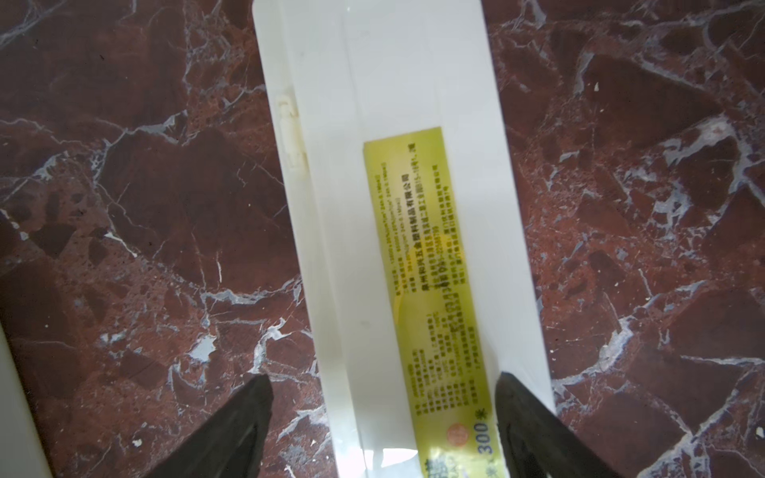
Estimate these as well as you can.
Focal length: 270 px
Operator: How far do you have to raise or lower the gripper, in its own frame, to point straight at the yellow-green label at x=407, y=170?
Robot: 0.064 m up
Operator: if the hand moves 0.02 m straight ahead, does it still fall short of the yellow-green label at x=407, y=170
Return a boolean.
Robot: true
